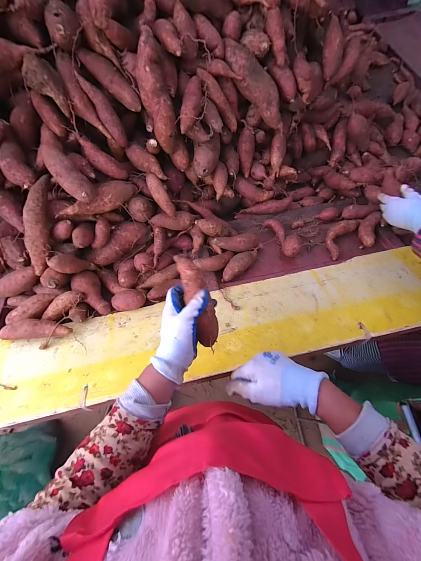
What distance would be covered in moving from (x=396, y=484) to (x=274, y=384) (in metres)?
0.16

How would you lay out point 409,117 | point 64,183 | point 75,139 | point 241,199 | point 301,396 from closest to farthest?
point 301,396
point 64,183
point 75,139
point 241,199
point 409,117

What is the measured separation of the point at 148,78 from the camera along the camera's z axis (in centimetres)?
53.7

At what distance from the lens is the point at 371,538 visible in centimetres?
18.3

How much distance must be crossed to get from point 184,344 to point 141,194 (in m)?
0.48

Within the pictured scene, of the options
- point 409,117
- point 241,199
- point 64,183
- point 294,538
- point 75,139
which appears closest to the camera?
point 294,538

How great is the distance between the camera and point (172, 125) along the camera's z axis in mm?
589

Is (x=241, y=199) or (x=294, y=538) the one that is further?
(x=241, y=199)

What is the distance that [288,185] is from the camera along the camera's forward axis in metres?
0.88

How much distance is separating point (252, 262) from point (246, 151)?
1.079ft

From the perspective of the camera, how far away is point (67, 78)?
540 millimetres

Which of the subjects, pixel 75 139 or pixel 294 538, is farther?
pixel 75 139

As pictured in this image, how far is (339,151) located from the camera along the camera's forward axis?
0.84m

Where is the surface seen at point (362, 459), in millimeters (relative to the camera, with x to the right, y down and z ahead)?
(186, 219, 301)

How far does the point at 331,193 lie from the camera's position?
0.87 m

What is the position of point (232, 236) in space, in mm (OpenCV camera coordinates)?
(62, -124, 702)

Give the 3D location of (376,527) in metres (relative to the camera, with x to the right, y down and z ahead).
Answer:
(0.128, 0.191, 0.189)

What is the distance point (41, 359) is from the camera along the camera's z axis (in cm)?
55.7

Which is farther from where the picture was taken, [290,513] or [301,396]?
[301,396]

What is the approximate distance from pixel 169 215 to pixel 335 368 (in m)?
1.16

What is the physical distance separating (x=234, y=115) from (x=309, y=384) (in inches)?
27.17

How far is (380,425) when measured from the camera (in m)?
0.30

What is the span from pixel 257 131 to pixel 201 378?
68.5cm
